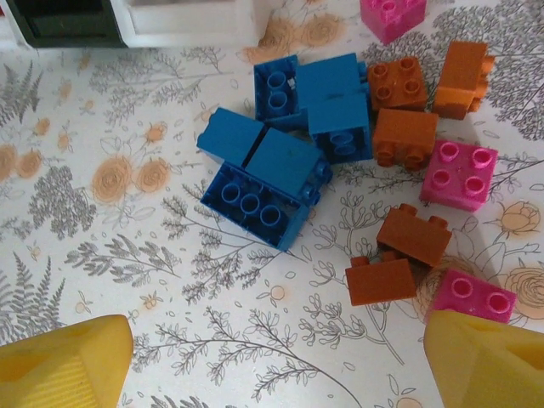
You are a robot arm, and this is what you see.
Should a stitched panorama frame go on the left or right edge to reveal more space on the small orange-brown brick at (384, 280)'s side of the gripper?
Right
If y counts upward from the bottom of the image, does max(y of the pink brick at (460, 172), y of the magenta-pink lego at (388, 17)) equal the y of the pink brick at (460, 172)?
No
